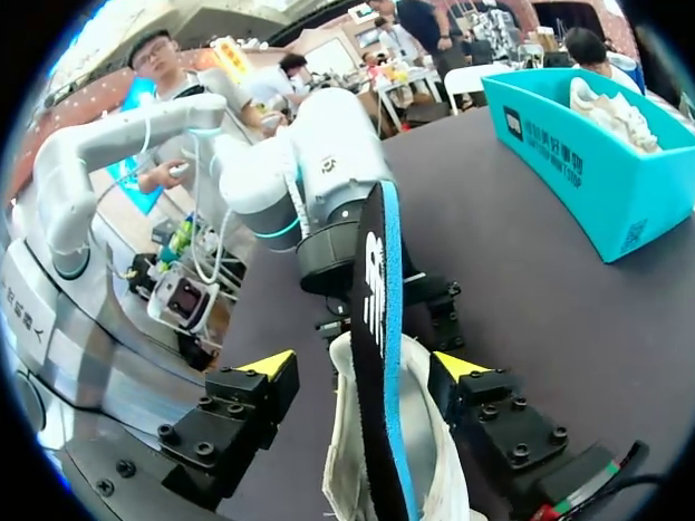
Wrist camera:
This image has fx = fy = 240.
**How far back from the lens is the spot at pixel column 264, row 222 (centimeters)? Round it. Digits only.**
29

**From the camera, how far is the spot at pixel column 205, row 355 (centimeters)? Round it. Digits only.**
168

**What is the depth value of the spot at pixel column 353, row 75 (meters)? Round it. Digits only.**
4.07

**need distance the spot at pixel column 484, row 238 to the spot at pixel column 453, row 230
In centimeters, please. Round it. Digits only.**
5

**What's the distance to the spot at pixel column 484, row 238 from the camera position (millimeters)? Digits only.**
260

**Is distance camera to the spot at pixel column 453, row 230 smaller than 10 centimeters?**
No

